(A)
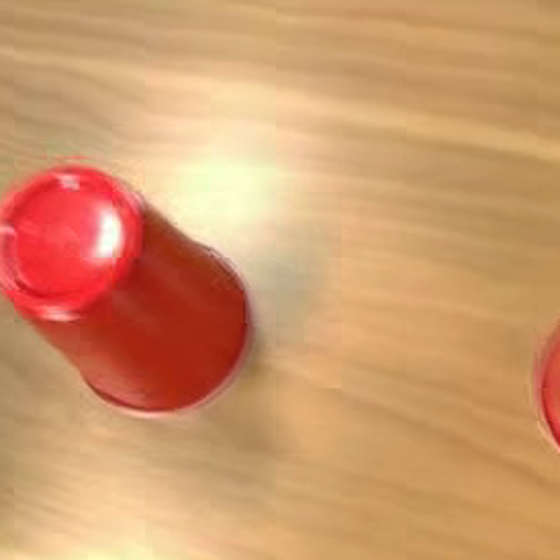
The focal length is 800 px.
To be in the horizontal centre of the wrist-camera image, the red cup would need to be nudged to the right.
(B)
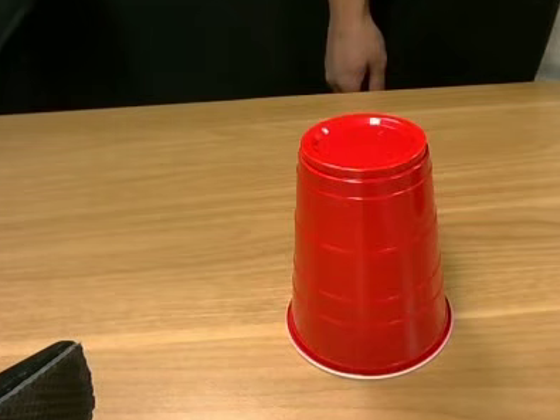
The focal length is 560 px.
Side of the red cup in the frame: right.
